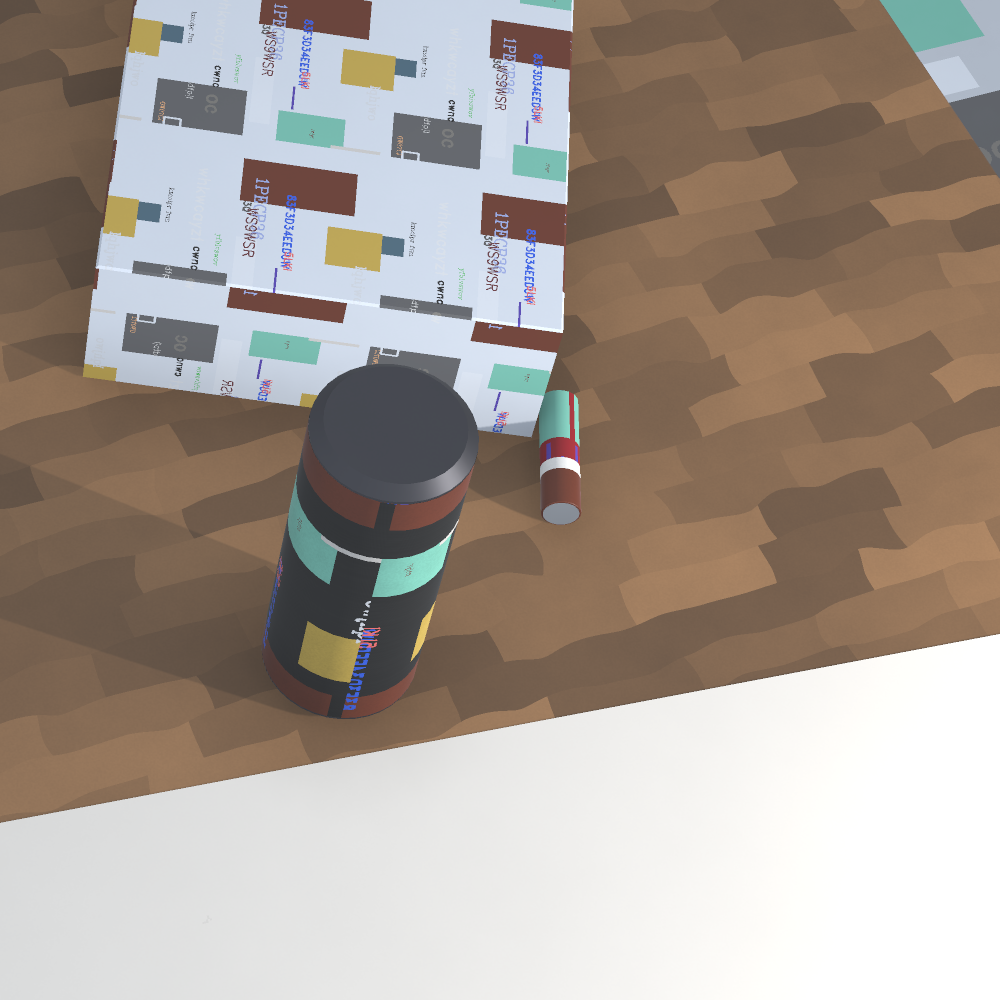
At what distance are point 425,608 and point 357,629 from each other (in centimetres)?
2.4

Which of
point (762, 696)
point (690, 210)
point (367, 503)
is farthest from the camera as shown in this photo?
point (690, 210)

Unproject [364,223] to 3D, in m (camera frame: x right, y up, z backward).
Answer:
(-0.047, 0.097, -1.145)

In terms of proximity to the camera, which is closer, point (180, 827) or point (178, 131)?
point (180, 827)

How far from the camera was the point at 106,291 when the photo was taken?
1.124m

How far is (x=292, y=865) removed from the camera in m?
1.064

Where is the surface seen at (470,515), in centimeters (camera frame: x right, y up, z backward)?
(-1.0, -0.5, -115.8)

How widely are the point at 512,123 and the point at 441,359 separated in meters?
0.098

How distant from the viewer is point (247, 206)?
1140 mm

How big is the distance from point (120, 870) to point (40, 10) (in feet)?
1.234

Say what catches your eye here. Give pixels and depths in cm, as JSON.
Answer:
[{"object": "can", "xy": [367, 538], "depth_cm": 101.0}]

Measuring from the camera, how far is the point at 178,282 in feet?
3.670

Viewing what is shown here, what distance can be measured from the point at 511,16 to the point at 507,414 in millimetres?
155

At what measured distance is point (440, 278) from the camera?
113.7 centimetres

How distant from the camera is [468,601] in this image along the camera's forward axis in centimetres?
113.7

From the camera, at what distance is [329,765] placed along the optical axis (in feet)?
3.569

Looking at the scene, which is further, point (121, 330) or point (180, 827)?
point (121, 330)

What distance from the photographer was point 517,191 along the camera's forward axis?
1.166 meters
